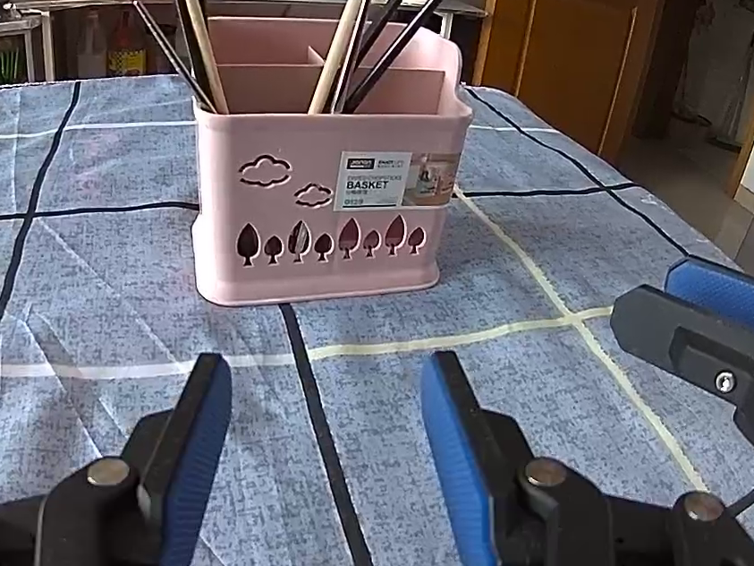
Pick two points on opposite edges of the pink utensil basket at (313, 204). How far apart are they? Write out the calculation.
True span ≈ 13.7 cm
Opposite edges: (197, 160), (457, 166)
Span in the image = √((457 - 197)² + (166 - 160)²) = 260 px
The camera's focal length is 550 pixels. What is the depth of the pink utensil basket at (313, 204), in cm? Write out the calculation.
Distance from the camera = focal length × true span / span in the image = 550 × 13.7 / 260 = 29.0 cm
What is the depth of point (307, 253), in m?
0.301
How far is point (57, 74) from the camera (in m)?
1.224
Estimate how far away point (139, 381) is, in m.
0.243
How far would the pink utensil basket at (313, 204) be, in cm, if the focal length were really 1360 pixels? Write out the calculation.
Distance from the camera = focal length × true span / span in the image = 1360 × 13.7 / 260 = 71.7 cm
